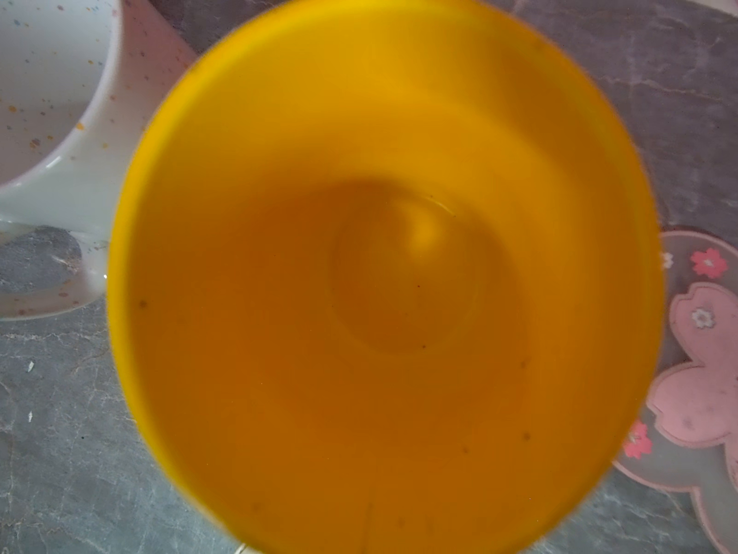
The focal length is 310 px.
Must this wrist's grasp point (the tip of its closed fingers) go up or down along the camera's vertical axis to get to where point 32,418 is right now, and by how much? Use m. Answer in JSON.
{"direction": "down", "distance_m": 0.034}

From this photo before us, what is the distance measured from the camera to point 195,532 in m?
0.185

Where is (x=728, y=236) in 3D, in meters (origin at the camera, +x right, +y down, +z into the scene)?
(0.188, -0.020, 0.147)

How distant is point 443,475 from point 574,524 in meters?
0.145

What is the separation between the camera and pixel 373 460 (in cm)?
6.6

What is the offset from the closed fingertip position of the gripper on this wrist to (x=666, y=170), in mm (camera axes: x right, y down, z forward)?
(155, -103, 61)

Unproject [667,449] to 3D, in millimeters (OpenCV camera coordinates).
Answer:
(146, 78, 142)

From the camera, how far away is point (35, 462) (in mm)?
210

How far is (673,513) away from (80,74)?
0.338m

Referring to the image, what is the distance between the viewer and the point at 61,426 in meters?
0.209

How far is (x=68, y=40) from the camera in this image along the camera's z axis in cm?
14.0

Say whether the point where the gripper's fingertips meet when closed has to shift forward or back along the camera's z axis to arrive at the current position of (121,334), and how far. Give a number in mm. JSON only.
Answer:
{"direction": "back", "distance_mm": 45}

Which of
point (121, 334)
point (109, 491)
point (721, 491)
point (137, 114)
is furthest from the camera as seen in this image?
point (109, 491)

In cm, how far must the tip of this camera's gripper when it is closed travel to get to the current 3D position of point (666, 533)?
15.5

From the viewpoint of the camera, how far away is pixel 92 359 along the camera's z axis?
211 millimetres

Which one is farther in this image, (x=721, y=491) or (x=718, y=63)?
(x=718, y=63)

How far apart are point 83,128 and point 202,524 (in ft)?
0.630

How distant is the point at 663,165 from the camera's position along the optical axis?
0.157 meters

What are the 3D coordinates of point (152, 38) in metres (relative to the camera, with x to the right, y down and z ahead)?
(-0.070, -0.073, 0.106)

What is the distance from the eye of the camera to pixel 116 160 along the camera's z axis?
4.18 inches

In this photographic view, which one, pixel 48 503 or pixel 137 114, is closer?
pixel 137 114

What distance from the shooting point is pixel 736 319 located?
141 mm

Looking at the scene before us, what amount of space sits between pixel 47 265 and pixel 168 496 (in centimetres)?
16.5

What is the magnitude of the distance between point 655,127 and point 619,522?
0.635ft

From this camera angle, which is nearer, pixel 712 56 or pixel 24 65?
pixel 24 65

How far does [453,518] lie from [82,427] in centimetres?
24.8

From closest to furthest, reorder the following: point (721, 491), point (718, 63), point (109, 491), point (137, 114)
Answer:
point (137, 114) → point (721, 491) → point (718, 63) → point (109, 491)
